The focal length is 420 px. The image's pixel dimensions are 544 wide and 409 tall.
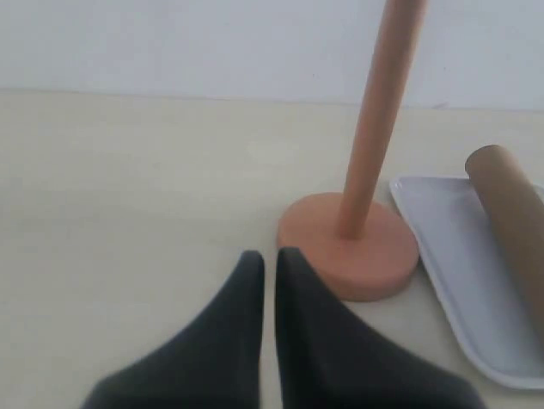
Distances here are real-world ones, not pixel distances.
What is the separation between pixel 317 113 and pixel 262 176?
0.703ft

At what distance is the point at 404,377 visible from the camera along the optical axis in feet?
0.191

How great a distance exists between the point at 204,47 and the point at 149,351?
1.520 feet

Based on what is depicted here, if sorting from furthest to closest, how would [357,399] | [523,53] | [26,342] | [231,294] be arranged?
[523,53] → [26,342] → [231,294] → [357,399]

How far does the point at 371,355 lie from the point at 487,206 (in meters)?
0.418

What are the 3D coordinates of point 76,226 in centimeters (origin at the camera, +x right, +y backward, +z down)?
(-18.6, -40.6, 2.0)

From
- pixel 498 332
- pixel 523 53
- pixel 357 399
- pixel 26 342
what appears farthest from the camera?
pixel 523 53

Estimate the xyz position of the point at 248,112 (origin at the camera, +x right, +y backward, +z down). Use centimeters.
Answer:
(-3.6, -64.8, -14.2)

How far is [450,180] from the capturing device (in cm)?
50.9

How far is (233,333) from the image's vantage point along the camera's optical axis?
2.90 inches

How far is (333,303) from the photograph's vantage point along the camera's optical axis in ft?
0.284

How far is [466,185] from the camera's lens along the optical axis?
1.656 ft

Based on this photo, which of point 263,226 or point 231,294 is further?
point 263,226

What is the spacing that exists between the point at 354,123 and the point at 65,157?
0.401 meters

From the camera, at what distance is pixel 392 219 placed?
415mm

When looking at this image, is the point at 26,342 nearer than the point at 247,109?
Yes

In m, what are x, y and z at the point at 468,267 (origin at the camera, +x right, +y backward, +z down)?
(0.182, -0.398, 0.058)

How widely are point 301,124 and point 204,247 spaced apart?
0.983 feet

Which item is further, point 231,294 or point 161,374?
point 231,294

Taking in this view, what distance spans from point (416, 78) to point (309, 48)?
0.182m

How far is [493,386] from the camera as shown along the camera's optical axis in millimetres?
305

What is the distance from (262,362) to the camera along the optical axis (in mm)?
307

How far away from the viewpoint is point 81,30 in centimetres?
60.0
